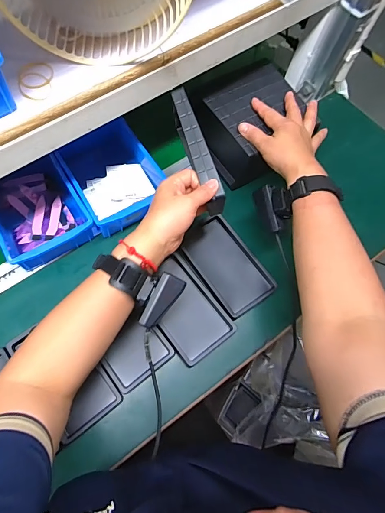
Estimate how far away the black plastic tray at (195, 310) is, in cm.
50.8
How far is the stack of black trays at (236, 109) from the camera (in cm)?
56.4
